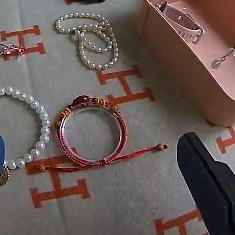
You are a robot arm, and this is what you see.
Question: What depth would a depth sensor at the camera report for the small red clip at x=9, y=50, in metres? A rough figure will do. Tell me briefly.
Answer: The small red clip at x=9, y=50 sits about 0.25 metres away.

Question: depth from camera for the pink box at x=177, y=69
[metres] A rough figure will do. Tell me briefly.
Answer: The depth is 0.25 metres.

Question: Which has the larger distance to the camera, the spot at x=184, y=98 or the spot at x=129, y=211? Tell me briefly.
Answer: The spot at x=184, y=98, by depth.

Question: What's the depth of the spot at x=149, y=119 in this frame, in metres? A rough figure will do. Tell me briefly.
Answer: About 0.24 metres from the camera.

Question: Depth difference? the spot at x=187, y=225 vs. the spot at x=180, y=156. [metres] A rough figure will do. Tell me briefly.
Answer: The spot at x=187, y=225 sits 0.09 metres further back.

